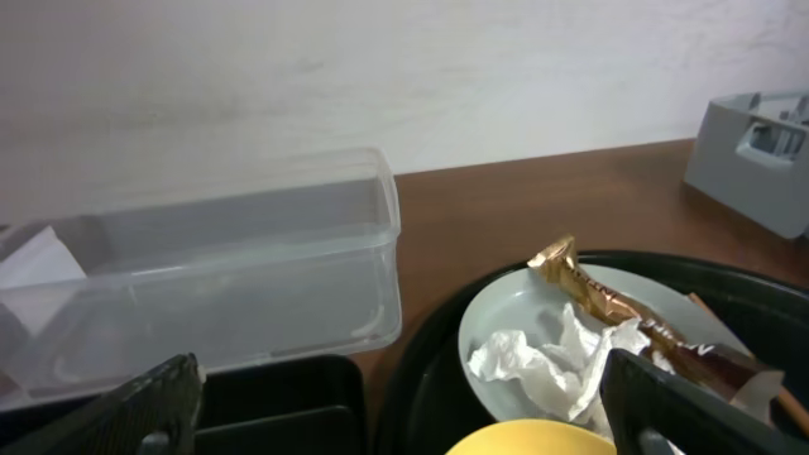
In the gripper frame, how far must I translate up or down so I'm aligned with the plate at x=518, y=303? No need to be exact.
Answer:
13 cm down
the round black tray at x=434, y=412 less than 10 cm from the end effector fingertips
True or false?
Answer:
false
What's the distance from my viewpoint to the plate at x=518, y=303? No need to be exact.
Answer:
~34 cm
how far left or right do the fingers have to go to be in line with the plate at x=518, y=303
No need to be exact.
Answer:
9 cm right
